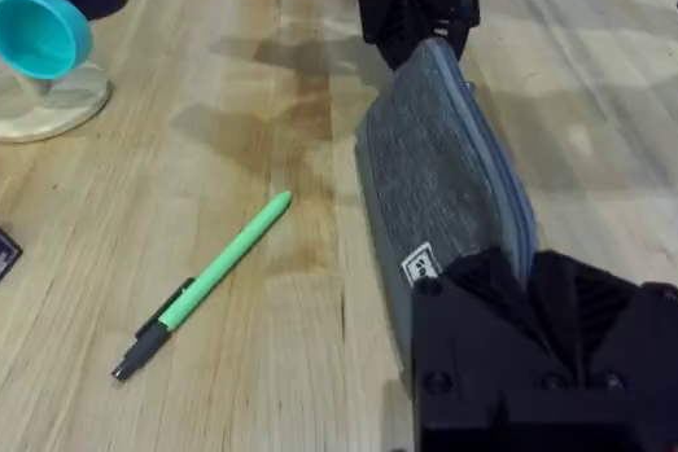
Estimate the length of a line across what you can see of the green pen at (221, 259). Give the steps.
Real size ~ 14.3 cm
Endpoints: (114, 377), (284, 192)
Apparent size = sqrt((284 - 114)**2 + (377 - 192)**2) = 251 px
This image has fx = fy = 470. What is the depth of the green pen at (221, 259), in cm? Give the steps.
Depth = focal length * real size / apparent size = 470 * 14.3 / 251 = 26.8 cm
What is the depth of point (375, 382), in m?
0.248
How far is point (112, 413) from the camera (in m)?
0.235
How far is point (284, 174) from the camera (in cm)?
34.1
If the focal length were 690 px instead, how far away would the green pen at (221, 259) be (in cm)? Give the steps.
Depth = focal length * real size / apparent size = 690 * 14.3 / 251 = 39.3 cm
